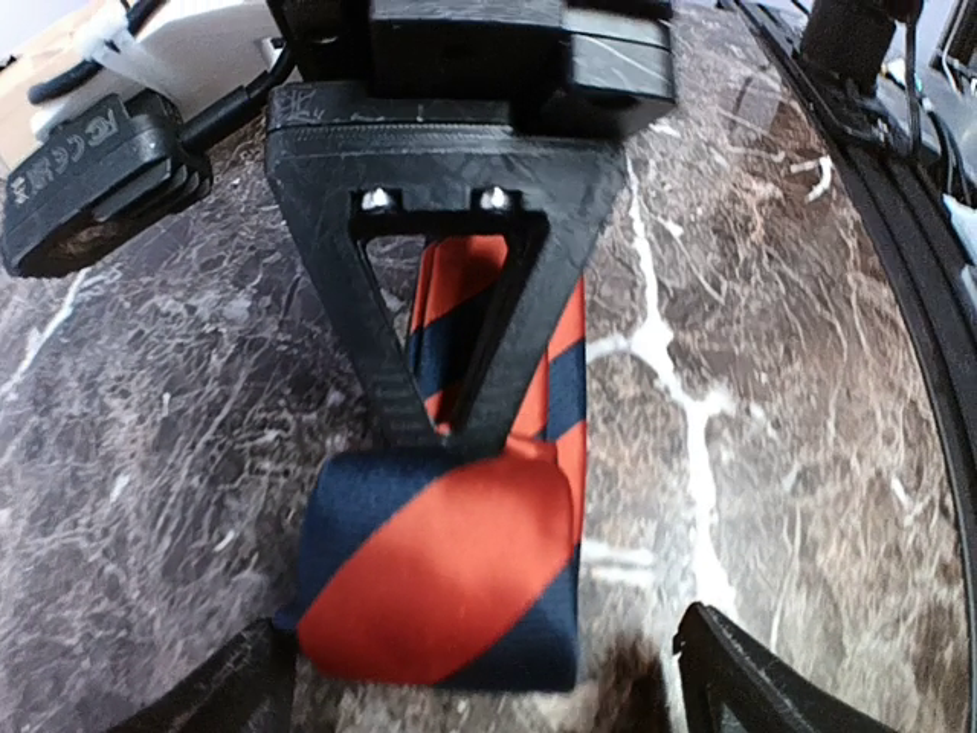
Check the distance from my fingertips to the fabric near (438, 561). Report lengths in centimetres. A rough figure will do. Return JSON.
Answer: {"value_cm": 4}
